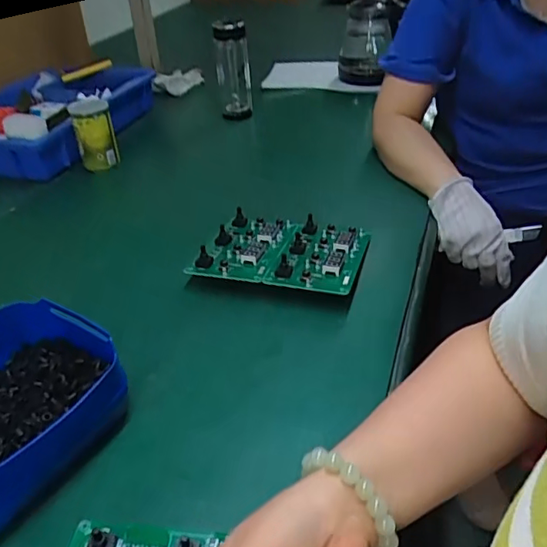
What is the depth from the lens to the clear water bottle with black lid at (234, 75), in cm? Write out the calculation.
Opposite edges: (228, 19), (238, 119)
Physical size across the line of sight: about 21.1 cm
Size in the image = sqrt((238 - 228)^2 + (119 - 19)^2) = 100 px
Focal length: about 540 px
Depth = focal length * physical size / size in the image = 540 * 21.1 / 100 = 113.9 cm
